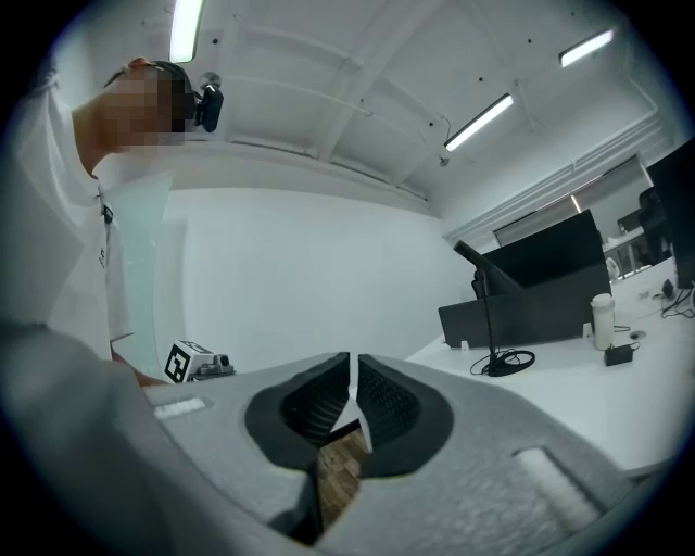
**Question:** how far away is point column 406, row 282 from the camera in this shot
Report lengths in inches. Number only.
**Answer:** 82.4

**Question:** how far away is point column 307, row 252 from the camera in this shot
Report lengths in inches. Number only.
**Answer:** 60.9

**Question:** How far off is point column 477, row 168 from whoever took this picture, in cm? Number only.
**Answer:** 246.6

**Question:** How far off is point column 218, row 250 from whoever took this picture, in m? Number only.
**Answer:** 1.153

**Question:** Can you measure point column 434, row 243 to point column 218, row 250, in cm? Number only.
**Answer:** 315.2

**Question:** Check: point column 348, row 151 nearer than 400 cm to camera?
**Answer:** yes

